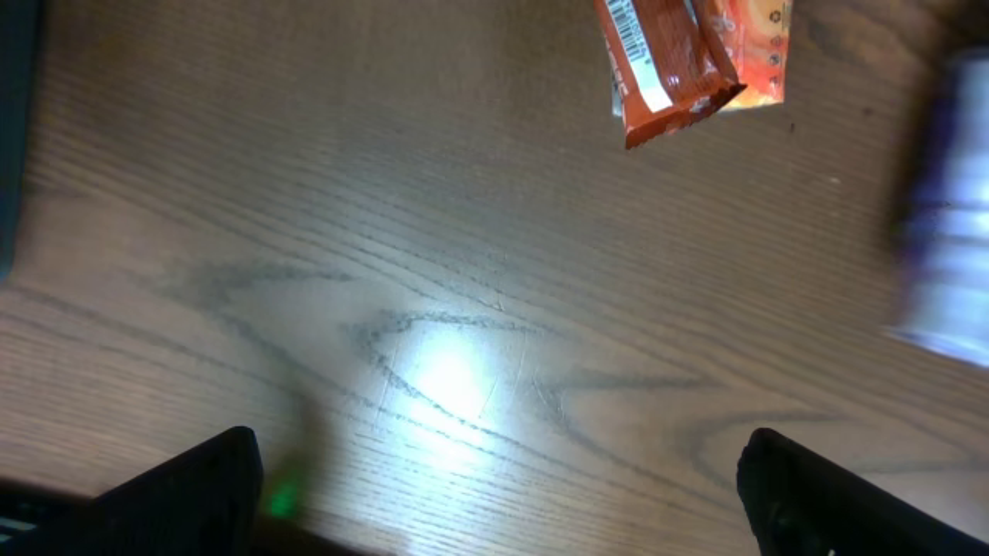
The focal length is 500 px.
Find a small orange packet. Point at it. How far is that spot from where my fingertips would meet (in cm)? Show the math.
Where the fingertips would meet: at (492, 456), depth ≈ 9.5 cm
Small orange packet: at (674, 74), depth ≈ 20.0 cm
Forward = object depth − fingertip depth = 20.0 − 9.5 = 10.5 cm
Right of the fingertips ≈ 7.2 cm
Down from the fingertips ≈ -11.6 cm
Distance = √(forward² + right² + down²) = √(10.5² + 7.2² + (-11.6)²) = 17.2 cm
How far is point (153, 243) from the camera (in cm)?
27.0
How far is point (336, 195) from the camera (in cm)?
26.3
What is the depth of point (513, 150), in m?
0.257
